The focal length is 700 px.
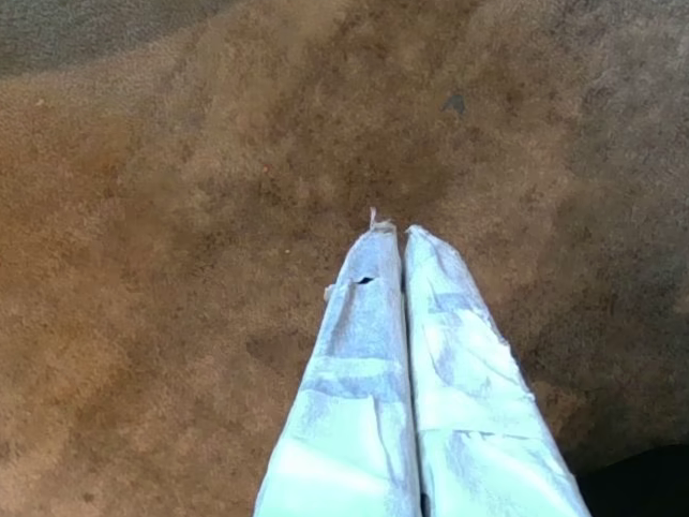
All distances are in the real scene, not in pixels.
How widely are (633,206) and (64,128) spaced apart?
0.429m

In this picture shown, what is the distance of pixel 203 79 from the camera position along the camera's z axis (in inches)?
20.16

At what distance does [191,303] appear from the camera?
55.1cm

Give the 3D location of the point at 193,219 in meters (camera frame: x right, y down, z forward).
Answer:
(-0.117, -0.030, 0.535)

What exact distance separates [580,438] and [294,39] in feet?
1.268

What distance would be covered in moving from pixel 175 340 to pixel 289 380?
98mm

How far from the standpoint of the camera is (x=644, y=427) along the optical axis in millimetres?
567

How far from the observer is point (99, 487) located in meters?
0.590

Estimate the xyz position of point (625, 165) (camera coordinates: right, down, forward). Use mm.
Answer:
(206, -68, 520)

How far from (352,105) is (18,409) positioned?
1.219 ft

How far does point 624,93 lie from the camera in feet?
1.669

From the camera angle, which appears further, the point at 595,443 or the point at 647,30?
the point at 595,443

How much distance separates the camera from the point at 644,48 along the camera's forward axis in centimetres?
50.2

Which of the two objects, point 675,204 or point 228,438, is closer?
point 675,204

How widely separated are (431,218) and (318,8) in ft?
0.563

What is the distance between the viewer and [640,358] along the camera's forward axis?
0.554 metres

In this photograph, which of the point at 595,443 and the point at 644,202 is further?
the point at 595,443

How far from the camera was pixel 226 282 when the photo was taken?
0.547 m

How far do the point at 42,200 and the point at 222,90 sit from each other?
0.539ft

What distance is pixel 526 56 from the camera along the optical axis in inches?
19.85

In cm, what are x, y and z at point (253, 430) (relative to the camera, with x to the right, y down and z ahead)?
(-7.7, 14.3, 57.5)
